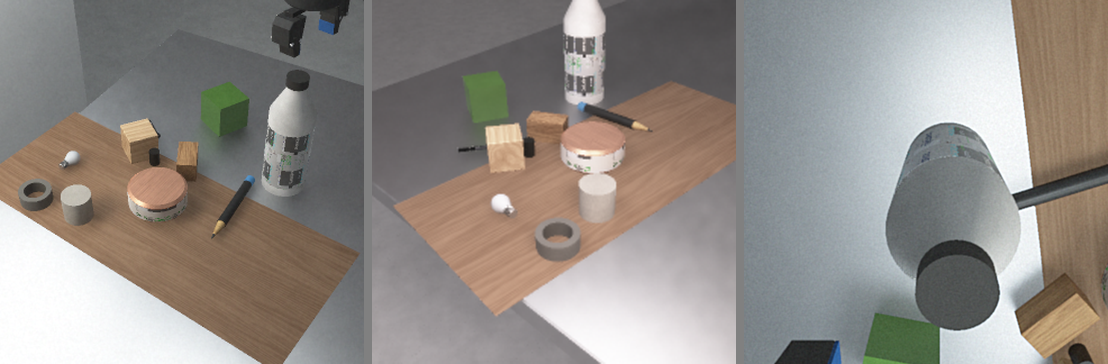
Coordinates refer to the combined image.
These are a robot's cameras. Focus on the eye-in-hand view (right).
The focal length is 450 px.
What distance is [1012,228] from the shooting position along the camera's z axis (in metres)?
0.198

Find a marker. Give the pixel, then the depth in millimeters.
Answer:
[1085, 180], 322 millimeters

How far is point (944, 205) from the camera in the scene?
0.184m

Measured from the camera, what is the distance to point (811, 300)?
372mm

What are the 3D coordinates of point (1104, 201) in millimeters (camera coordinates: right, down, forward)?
(137, 15, 340)

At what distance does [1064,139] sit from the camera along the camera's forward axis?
32.7 cm

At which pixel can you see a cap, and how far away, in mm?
(1081,360), 354 mm

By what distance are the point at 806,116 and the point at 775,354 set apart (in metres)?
0.209

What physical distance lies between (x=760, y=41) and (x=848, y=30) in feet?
0.203

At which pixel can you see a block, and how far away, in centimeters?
(1055,316), 33.2 centimeters

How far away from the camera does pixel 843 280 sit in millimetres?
366

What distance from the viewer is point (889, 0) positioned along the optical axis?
1.001ft

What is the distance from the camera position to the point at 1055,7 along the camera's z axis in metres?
0.302

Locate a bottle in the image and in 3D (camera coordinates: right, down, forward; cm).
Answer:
[951, 218], at (1.0, 1.5, 17.9)

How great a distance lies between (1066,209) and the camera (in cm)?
34.2

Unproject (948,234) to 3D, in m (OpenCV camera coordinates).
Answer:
(0.009, 0.020, 0.173)
